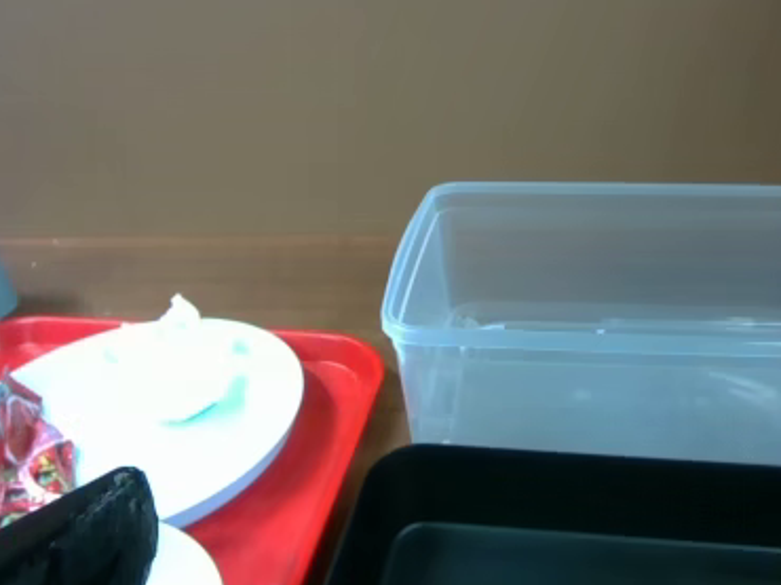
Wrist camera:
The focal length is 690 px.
<question>Which one's nearer to the gripper jaws — the black tray at pixel <520, 541> or the plate at pixel <205, 455>?</question>
<answer>It would be the black tray.</answer>
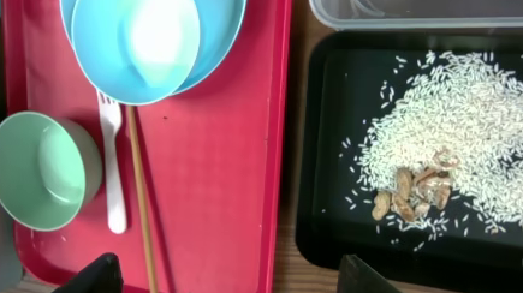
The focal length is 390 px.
<question>Which one's nearer to the gripper jaws — the light-green bowl at pixel <43, 149> or the black tray at pixel <470, 264>?</question>
<answer>It would be the black tray.</answer>
